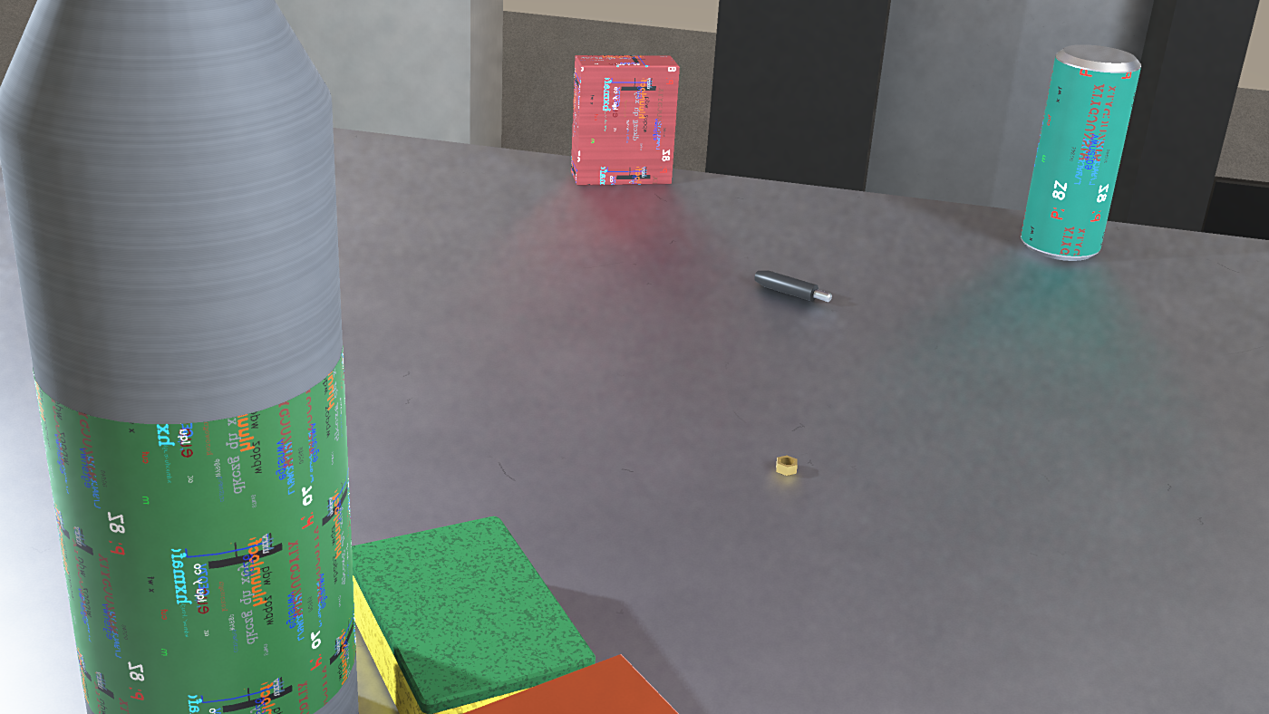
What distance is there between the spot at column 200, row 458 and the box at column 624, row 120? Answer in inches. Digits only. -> 25.7
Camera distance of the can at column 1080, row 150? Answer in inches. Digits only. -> 35.4
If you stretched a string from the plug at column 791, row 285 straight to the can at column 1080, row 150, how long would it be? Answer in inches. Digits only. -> 8.4
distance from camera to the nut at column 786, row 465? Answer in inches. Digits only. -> 26.4
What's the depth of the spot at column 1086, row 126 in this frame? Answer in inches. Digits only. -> 35.1
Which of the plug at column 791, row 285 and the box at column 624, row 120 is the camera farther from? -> box
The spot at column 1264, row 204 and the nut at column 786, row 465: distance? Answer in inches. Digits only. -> 107.2
